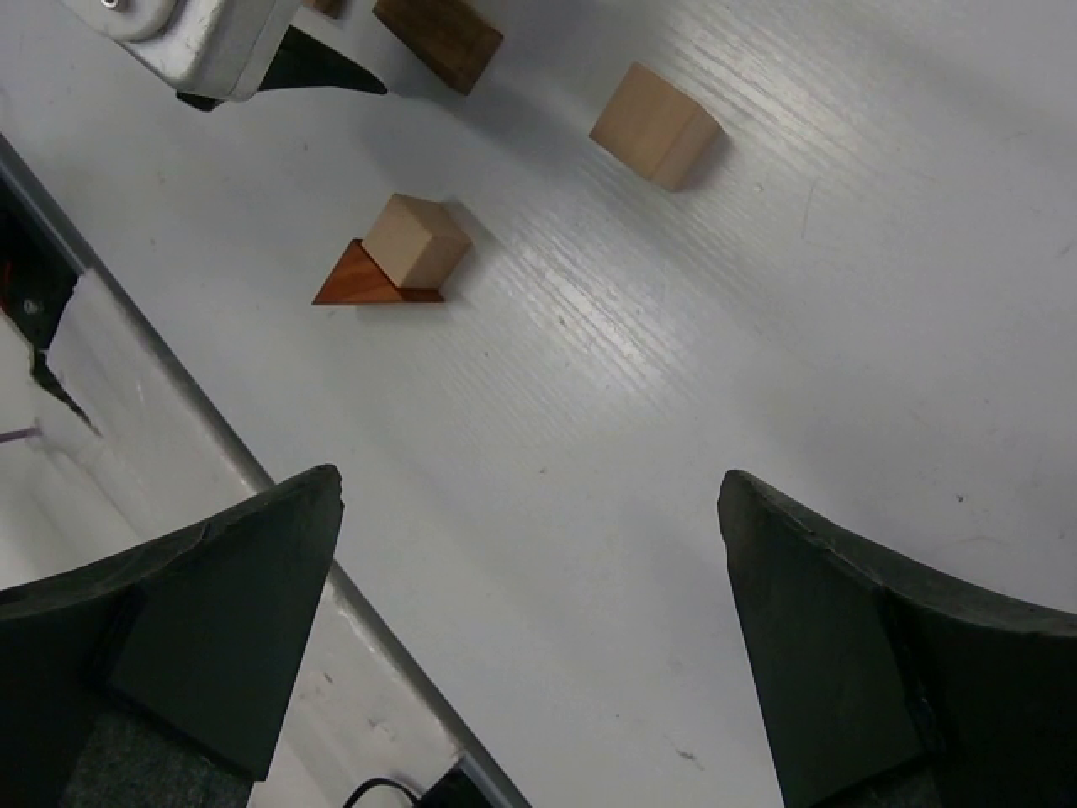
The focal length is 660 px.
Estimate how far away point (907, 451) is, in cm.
22.6
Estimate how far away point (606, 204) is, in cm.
26.8
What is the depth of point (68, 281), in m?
0.455
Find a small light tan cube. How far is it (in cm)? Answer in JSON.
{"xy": [652, 127], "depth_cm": 22.6}
